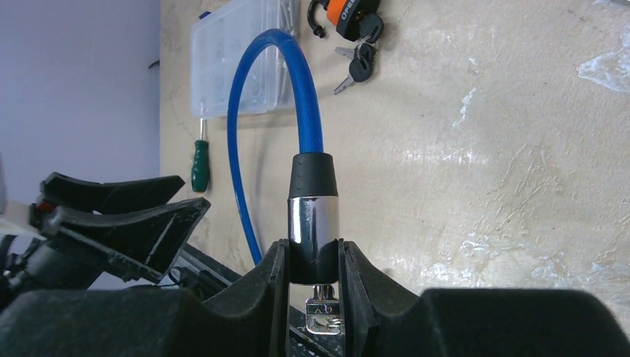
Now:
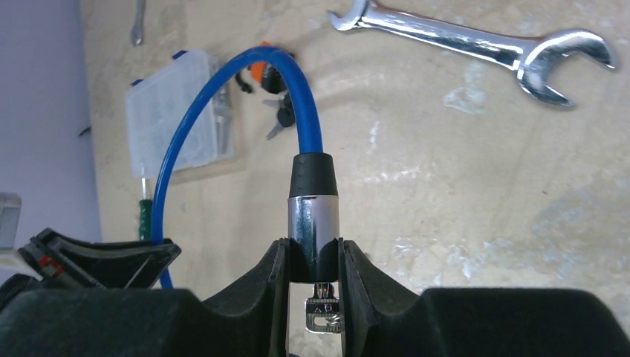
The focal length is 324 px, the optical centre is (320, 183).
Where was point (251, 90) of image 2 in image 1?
[324, 34]
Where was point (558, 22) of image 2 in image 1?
out of view
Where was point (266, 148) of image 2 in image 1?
[331, 103]
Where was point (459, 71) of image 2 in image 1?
[615, 28]
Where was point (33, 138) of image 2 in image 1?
[108, 65]
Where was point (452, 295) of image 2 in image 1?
on the gripper
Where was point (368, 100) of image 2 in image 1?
[468, 59]
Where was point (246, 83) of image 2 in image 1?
[319, 25]
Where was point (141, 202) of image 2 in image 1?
[197, 143]
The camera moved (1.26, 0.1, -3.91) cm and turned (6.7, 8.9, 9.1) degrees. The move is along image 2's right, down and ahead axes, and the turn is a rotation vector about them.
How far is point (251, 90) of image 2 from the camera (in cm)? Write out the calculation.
Match in image 1: (324, 34)
Lens distortion: small
With the camera's turn undone = (324, 34) rotated by (-6.7, -8.9, -9.1) degrees = (254, 81)
Parallax in y = 81 − 90 = -9 px, too small to triangulate
Depth ≈ 38.6 cm
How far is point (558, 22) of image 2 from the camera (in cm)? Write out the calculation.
Match in image 1: out of view, so can't triangulate
Depth ≈ 21.0 cm
